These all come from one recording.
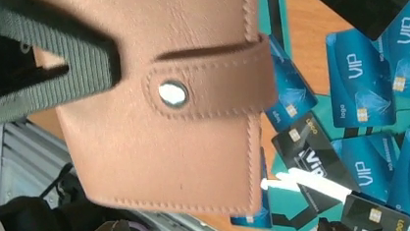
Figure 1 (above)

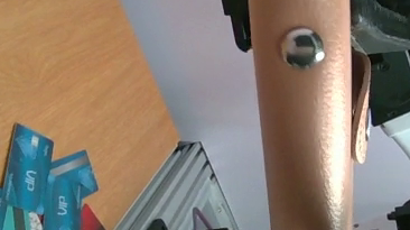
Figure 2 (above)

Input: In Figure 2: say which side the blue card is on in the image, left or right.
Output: left
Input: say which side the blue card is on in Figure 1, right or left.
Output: right
